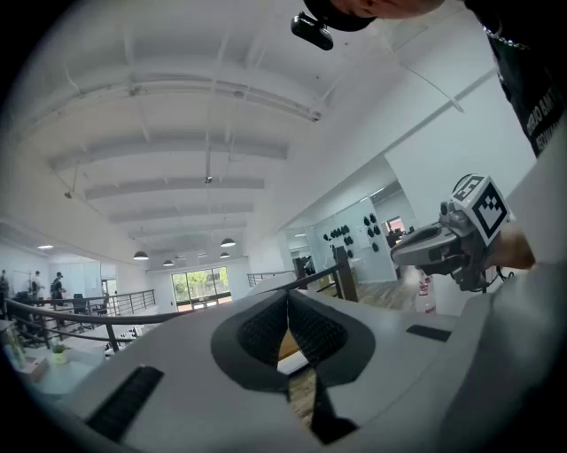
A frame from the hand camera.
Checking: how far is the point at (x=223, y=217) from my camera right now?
16.9 ft
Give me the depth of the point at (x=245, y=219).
20.3 ft
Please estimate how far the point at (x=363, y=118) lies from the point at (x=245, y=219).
18.9 ft
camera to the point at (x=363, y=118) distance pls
4.3 ft
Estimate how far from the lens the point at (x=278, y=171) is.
11.0 ft
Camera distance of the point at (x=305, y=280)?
5.3 ft
